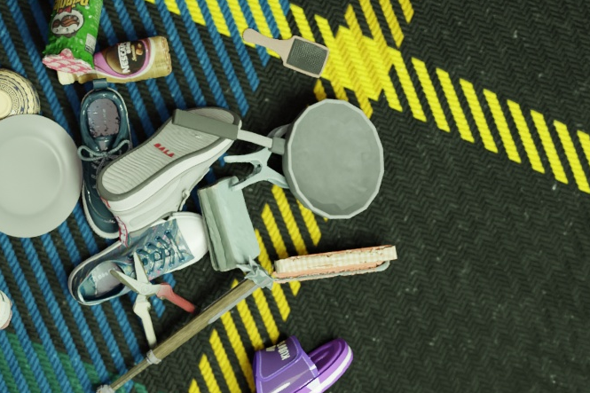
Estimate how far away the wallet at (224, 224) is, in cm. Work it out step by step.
Opposite edges: (214, 183), (239, 266)
Real size across the view ≈ 12.8 cm
Apparent size = sqrt((239 - 214)^2 + (266 - 183)^2) = 87 px
Focal length ≈ 810 px
Distance = focal length * real size / apparent size = 810 * 12.8 / 87 = 119.2 cm
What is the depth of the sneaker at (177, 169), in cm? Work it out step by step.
Opposite edges: (110, 212), (235, 115)
Real size across the view ≈ 23.0 cm
Apparent size = sqrt((235 - 110)^2 + (212 - 115)^2) = 158 px
Distance = focal length * real size / apparent size = 810 * 23.0 / 158 = 117.9 cm
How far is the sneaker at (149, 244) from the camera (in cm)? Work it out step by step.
Opposite edges: (69, 293), (204, 227)
Real size across the view ≈ 22.1 cm
Apparent size = sqrt((204 - 69)^2 + (293 - 227)^2) = 150 px
Distance = focal length * real size / apparent size = 810 * 22.1 / 150 = 119.3 cm
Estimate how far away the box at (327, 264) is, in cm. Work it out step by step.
Opposite edges: (273, 272), (397, 256)
Real size across the view ≈ 18.8 cm
Apparent size = sqrt((397 - 273)^2 + (272 - 256)^2) = 125 px
Distance = focal length * real size / apparent size = 810 * 18.8 / 125 = 121.8 cm
